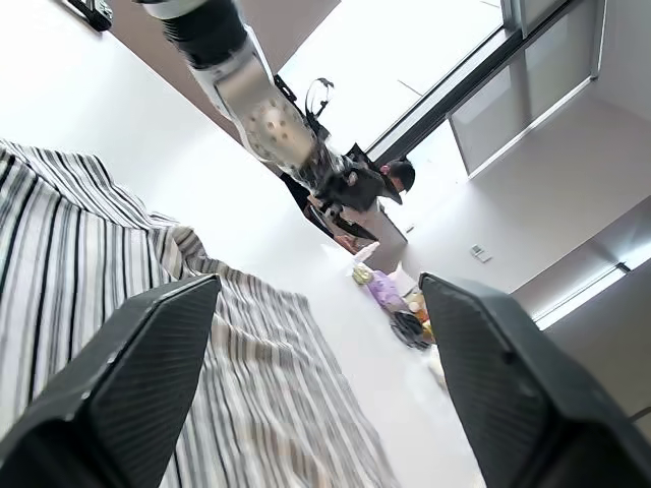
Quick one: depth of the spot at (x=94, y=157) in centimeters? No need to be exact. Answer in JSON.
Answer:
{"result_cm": 32}
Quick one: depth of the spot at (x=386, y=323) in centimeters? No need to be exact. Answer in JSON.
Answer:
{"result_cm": 94}
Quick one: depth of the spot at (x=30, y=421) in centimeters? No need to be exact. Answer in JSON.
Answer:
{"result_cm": 5}
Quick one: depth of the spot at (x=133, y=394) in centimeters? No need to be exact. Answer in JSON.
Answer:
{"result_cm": 6}
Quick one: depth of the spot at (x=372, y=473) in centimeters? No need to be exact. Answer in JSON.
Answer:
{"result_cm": 35}
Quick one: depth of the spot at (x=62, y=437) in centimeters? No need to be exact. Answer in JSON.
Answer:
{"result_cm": 5}
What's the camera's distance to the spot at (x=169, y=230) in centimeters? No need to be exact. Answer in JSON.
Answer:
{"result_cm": 32}
